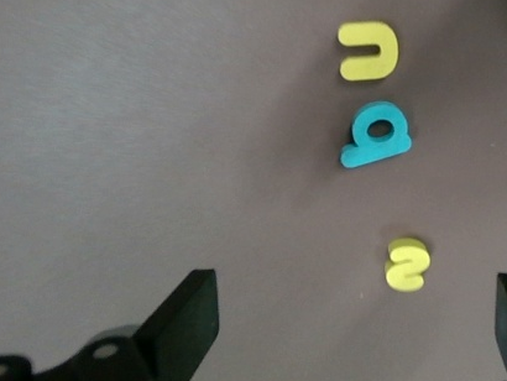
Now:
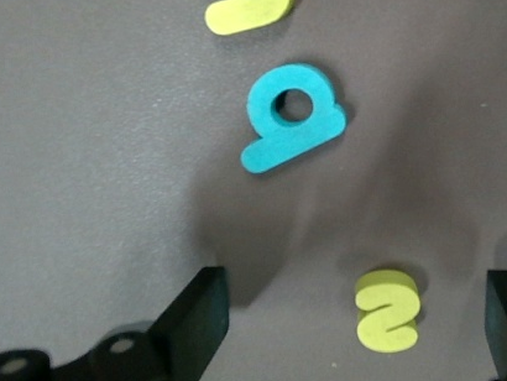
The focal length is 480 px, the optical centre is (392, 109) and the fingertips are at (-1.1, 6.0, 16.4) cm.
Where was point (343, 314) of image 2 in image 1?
[377, 262]
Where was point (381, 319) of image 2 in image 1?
[403, 269]
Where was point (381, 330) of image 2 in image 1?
[401, 276]
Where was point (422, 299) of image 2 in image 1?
[431, 260]
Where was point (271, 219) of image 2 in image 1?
[347, 195]
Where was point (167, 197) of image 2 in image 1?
[284, 170]
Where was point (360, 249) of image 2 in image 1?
[397, 222]
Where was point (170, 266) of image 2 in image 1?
[273, 214]
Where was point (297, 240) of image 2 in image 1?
[358, 210]
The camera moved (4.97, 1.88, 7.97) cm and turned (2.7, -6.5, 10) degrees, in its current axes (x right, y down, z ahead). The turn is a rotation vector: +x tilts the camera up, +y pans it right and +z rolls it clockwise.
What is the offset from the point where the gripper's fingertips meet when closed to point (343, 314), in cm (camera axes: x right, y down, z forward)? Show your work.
Match in image 1: (377, 262)
Lens distortion: small
With the camera's turn undone = (377, 262) rotated by (-2.7, 6.5, -10) degrees = (461, 284)
Parallax in x = 461 − 343 = 118 px
Pixels from centre = 461 − 392 = 69 px
Depth = (focal length × move right − pixels from centre × move ahead) / parallax = (480 × 4.97 − 69 × 7.97) / 118 = (2385.6 − 549.93) / 118 = 1835.67 / 118 = 15.6 cm
Right of the camera = (x − centre x) × depth / focal length = (343 − 392) × 15.6 / 480 = -1.6 cm
Down from the camera = (y − centre y) × depth / focal length = (314 − 109) × 15.6 / 480 = 6.7 cm
Offset = (right, down, depth) − fingertips = (-1.6, 6.7, 15.6) − (-1.1, 6.0, 16.4) = (-0.5, 0.7, -0.8) cm
If I closed now, would that point be between the fingertips? yes
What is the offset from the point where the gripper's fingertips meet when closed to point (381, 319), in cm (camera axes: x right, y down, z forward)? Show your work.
Match in image 1: (403, 269)
Lens distortion: small
With the camera's turn undone = (403, 269) rotated by (-2.7, 6.5, -10) degrees = (489, 287)
Parallax in x = 489 − 381 = 108 px
Pixels from centre = 489 − 392 = 97 px
Depth = (focal length × move right − pixels from centre × move ahead) / parallax = (480 × 4.97 − 97 × 7.97) / 108 = (2385.6 − 773.09) / 108 = 1612.51 / 108 = 14.9 cm
Right of the camera = (x − centre x) × depth / focal length = (381 − 392) × 14.9 / 480 = -0.3 cm
Down from the camera = (y − centre y) × depth / focal length = (319 − 109) × 14.9 / 480 = 6.5 cm
Offset = (right, down, depth) − fingertips = (-0.3, 6.5, 14.9) − (-1.1, 6.0, 16.4) = (0.8, 0.5, -1.5) cm
If I closed now, would that point be between the fingertips? yes
